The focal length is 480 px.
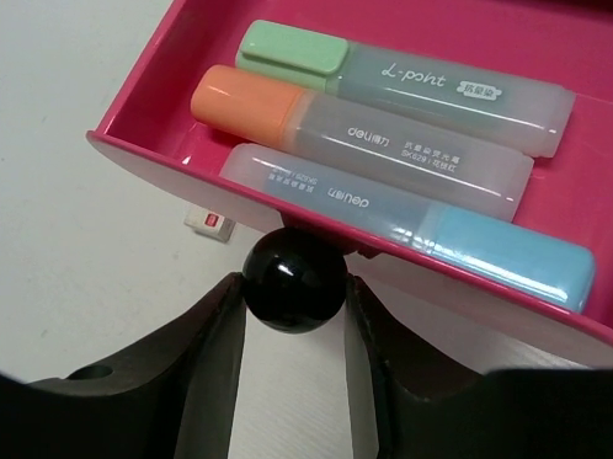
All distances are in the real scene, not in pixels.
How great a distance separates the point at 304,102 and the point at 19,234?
34.8 centimetres

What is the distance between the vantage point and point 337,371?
291 mm

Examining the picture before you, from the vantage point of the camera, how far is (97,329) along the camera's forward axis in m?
0.353

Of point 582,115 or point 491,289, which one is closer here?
point 491,289

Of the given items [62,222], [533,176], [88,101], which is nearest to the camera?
[533,176]

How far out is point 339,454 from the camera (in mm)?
277

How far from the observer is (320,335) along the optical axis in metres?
0.300

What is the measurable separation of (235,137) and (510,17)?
10.8 centimetres

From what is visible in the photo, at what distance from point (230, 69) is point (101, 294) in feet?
0.825

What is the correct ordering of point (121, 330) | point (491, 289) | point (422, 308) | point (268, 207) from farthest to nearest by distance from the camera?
point (121, 330) → point (422, 308) → point (268, 207) → point (491, 289)

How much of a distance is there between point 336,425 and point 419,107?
8.01 inches

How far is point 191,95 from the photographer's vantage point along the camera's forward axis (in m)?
0.186

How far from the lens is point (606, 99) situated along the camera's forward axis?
0.497 feet

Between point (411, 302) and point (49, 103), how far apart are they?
0.366m

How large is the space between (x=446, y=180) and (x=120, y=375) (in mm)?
100

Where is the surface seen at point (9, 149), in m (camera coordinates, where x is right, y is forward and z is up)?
(-0.269, 0.438, 0.072)

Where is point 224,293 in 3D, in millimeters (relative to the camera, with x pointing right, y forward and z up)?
(-21, 127, -17)

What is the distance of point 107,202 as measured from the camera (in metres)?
0.384

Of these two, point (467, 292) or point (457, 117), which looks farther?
point (457, 117)

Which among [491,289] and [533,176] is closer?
[491,289]

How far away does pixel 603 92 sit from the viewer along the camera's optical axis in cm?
15.2

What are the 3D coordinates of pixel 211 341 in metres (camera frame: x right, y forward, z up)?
(-0.019, 0.097, -0.023)

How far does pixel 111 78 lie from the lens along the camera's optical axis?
1.383ft
